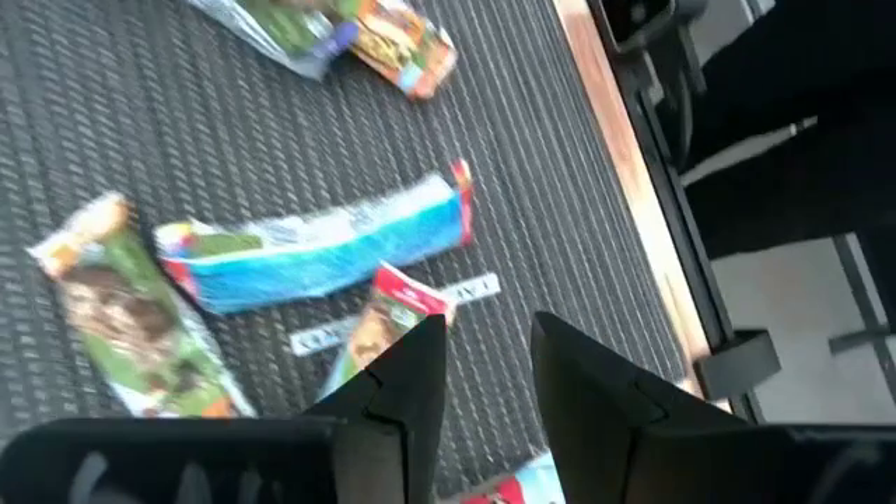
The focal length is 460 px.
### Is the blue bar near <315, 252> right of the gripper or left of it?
For the blue bar near <315, 252>, it's left.

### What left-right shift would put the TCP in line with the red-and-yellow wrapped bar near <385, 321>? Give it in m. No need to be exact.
Looks like 0.04 m left.

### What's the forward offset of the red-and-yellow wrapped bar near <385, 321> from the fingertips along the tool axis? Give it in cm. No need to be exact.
I'd say 7 cm.

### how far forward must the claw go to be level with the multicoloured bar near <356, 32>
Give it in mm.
The multicoloured bar near <356, 32> is 143 mm ahead.

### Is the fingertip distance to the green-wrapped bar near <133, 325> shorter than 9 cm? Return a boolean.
false

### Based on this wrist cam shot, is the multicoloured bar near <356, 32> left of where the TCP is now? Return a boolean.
true

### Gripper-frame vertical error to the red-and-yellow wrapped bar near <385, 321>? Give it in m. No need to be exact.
The gripper should go 0.03 m down.

